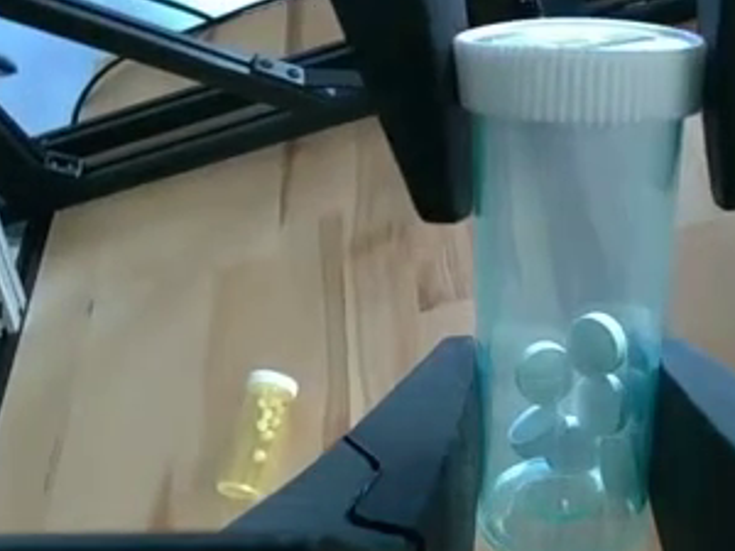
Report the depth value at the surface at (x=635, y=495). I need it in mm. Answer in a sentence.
The surface at (x=635, y=495) appears at a camera distance of 97 millimeters.
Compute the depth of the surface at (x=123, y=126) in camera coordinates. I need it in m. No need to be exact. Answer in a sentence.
From the lens, the surface at (x=123, y=126) is about 0.64 meters away.
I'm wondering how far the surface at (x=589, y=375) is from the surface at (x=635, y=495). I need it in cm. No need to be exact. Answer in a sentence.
The distance from the surface at (x=635, y=495) to the surface at (x=589, y=375) is 2 centimeters.
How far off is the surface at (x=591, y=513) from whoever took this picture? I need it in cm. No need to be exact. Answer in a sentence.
The camera sees the surface at (x=591, y=513) at a depth of 10 centimeters.
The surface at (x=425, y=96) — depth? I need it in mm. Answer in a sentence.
The distance from the camera to the surface at (x=425, y=96) is 93 millimeters.
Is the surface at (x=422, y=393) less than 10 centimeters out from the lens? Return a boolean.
True
